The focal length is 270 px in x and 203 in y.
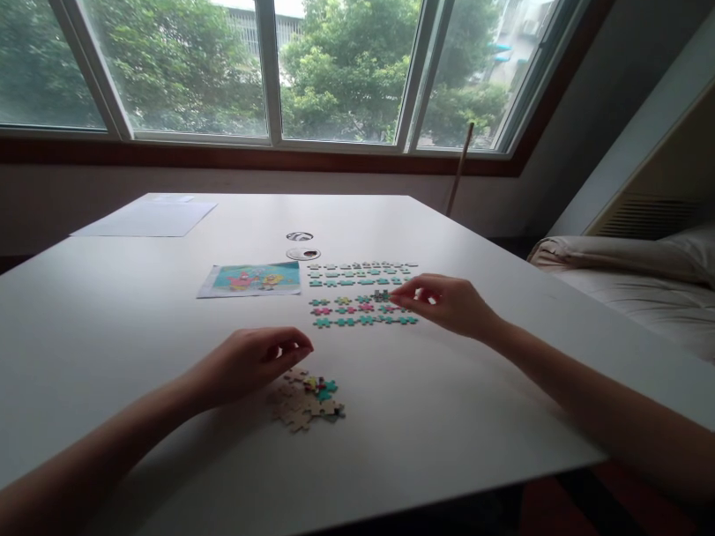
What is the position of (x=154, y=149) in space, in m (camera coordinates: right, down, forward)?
(-0.982, -0.759, 1.270)

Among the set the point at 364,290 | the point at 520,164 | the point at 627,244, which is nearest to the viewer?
the point at 364,290

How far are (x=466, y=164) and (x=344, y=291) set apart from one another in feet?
5.66

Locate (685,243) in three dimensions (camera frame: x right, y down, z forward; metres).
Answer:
(1.688, -0.164, 1.480)

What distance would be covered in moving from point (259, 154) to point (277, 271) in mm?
1272

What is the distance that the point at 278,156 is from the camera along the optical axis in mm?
1401

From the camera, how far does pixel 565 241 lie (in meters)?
1.41

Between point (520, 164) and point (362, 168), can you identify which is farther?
point (520, 164)

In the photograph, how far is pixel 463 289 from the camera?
0.911 feet

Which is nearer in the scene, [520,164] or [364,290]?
[364,290]

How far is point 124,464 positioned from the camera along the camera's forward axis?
0.17 metres

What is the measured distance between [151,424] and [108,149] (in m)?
1.72

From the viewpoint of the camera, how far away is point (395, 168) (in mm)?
1621

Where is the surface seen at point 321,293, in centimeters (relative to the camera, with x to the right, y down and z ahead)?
(-5.6, 5.2, 41.4)

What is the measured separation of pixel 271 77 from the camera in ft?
3.99

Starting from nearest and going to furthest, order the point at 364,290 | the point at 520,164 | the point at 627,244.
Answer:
1. the point at 364,290
2. the point at 627,244
3. the point at 520,164

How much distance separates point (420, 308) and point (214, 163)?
62.75 inches

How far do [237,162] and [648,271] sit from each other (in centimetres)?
215.2

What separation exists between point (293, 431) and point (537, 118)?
7.543 ft

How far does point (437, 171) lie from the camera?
67.49 inches

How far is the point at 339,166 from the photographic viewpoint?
5.026 feet

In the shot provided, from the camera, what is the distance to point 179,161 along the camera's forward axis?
1.35 m
